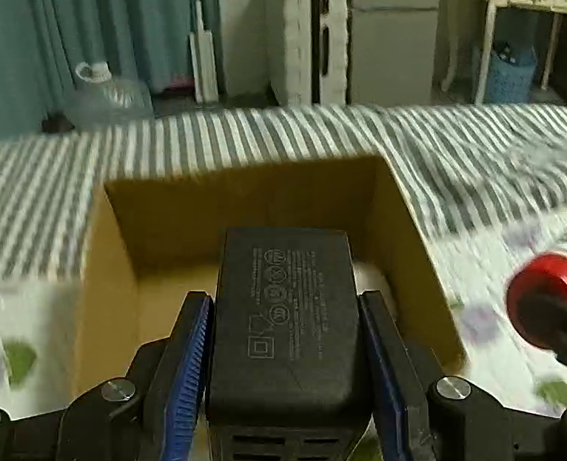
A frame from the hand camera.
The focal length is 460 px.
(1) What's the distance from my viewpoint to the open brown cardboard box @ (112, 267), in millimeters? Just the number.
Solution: 315
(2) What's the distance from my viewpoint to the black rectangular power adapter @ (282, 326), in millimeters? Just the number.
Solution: 108
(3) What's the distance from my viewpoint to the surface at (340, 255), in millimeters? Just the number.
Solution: 126
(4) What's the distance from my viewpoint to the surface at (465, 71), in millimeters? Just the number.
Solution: 2110
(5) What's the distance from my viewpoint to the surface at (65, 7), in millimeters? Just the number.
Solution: 1814
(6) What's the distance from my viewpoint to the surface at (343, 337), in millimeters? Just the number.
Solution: 106
